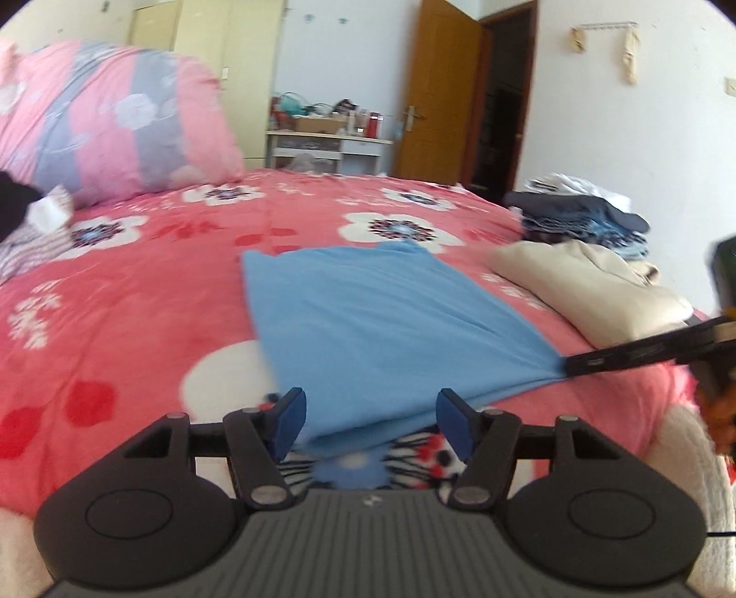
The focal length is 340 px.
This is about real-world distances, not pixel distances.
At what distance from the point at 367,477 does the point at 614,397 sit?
242 mm

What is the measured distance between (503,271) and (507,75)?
2.863 meters

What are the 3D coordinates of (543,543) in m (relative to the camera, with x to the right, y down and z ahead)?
(0.029, 0.038, 0.043)

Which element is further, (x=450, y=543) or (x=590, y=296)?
(x=590, y=296)

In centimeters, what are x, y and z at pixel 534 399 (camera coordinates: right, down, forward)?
(12.9, 6.5, 24.3)

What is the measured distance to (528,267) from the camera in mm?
475

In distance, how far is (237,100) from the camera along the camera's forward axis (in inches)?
69.87

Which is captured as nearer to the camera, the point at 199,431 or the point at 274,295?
the point at 199,431

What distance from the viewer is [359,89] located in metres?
2.258

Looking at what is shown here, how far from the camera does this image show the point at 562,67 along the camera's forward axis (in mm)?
1486

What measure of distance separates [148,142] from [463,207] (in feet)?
3.080

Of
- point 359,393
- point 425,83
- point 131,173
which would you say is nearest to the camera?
point 359,393

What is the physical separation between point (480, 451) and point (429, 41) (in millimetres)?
2858

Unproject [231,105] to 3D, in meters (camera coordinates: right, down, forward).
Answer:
(-0.888, -1.353, 1.773)

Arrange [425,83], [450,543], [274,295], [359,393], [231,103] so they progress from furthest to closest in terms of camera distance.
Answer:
1. [425,83]
2. [231,103]
3. [274,295]
4. [359,393]
5. [450,543]

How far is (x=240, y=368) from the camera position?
23.8cm

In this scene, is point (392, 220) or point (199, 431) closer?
point (199, 431)

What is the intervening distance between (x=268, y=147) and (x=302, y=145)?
231 mm

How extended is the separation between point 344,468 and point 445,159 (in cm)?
277.5

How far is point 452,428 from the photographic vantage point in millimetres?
114

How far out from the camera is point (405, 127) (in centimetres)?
226.2

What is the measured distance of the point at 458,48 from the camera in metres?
2.070

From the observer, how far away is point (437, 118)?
7.549ft
